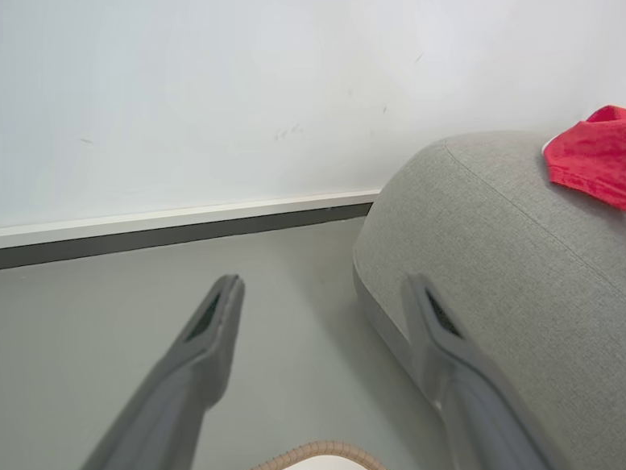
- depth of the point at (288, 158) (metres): 0.69
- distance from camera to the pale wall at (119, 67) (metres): 0.47
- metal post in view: 0
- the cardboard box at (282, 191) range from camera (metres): Not visible
